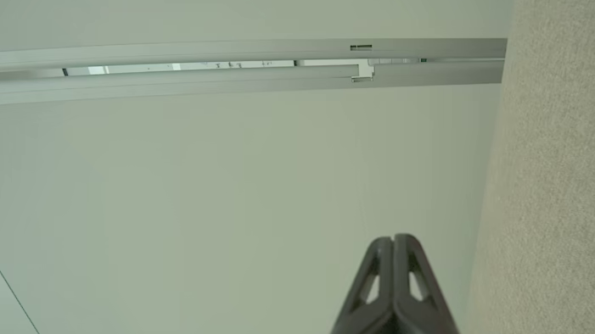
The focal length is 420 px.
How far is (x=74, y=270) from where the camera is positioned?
910 mm

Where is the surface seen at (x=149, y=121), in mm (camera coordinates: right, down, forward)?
(-240, -72, 756)

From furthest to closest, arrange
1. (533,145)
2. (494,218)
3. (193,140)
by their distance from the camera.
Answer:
(193,140) → (494,218) → (533,145)

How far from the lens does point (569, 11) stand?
22.6 cm

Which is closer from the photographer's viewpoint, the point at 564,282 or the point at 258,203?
the point at 564,282

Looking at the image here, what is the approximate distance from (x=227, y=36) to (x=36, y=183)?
17.75 inches

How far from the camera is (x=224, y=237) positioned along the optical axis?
836 mm

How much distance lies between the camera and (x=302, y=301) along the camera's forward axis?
88.3 cm

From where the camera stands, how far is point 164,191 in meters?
0.809

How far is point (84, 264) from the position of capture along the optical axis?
90.2cm

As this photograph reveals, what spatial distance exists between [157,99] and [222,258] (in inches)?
12.69

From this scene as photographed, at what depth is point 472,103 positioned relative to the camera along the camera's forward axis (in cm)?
66.9

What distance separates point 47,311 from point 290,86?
0.740 meters

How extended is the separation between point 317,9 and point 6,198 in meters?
0.664

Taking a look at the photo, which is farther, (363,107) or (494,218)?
(363,107)

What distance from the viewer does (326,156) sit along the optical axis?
74.0 cm

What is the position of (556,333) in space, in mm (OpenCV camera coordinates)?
(160, 104, 226)

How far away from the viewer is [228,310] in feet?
3.008

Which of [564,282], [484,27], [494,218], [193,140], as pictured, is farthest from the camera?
[193,140]

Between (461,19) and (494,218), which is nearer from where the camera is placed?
(494,218)

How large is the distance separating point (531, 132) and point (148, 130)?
0.638 m

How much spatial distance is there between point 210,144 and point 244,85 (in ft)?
0.405

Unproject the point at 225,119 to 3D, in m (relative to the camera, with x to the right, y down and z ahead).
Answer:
(-0.117, -0.077, 0.737)
